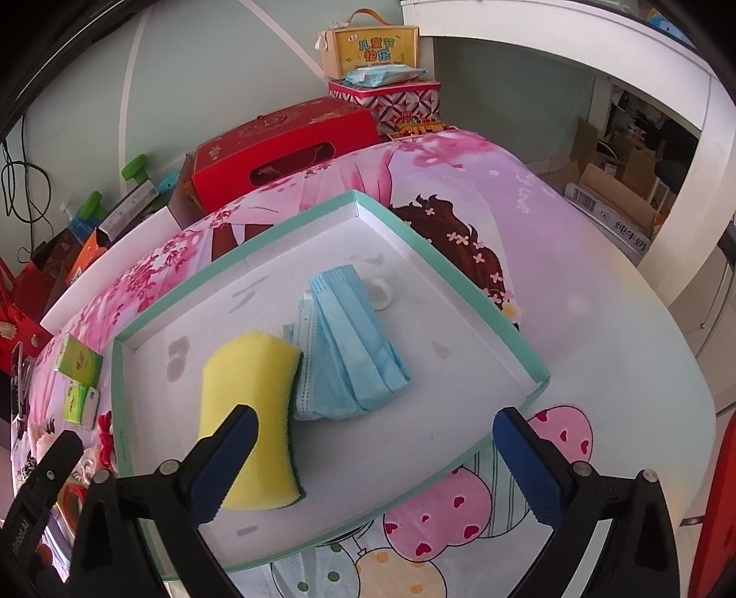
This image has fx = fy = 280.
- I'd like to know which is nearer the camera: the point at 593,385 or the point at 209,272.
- The point at 593,385.
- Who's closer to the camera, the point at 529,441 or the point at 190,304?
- The point at 529,441.
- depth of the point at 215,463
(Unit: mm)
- 70 millimeters.
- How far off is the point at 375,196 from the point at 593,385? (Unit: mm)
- 273 millimeters.
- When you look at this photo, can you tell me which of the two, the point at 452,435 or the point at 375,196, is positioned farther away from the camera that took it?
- The point at 375,196.
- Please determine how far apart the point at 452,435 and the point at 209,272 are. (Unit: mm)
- 239 millimeters.
